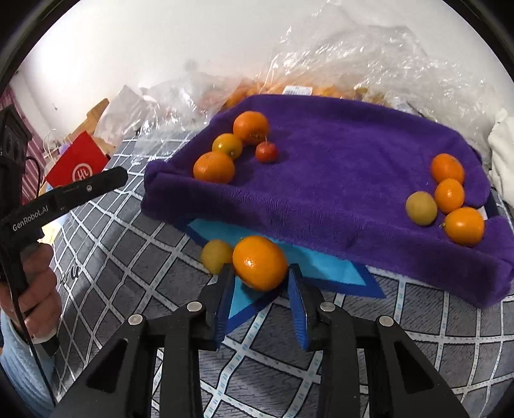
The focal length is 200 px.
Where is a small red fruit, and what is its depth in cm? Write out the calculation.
Position in the image: (266, 152)
Edge pixels: (254, 152), (278, 152)
Size in the image = 278 - 254 = 24 px
Real size ≈ 2.4 cm
Distance from the camera = focal length · real size / size in the image = 200 · 2.4 / 24 = 20.0 cm
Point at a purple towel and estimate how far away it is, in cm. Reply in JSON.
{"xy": [321, 167], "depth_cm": 18.4}
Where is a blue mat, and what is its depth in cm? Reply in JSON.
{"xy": [324, 267], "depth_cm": 12.6}
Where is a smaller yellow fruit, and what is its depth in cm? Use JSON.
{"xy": [215, 255], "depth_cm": 12.7}
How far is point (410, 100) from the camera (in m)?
0.195
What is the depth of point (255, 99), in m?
0.267
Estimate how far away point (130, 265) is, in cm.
15.2
